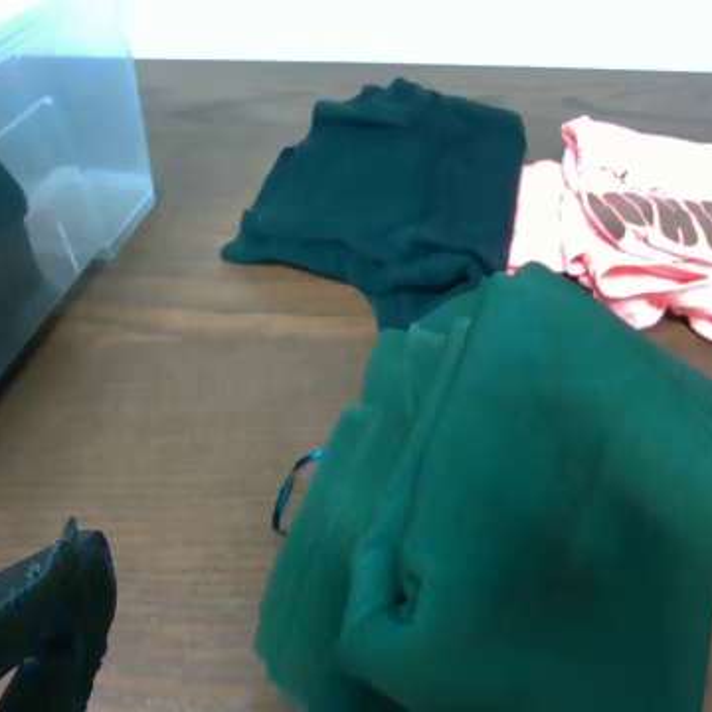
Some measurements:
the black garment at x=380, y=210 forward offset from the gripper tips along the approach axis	29 cm
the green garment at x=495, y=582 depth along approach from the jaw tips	6 cm
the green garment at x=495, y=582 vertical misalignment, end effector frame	Down 5 cm
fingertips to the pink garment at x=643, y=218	27 cm
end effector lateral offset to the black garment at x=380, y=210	Left 3 cm
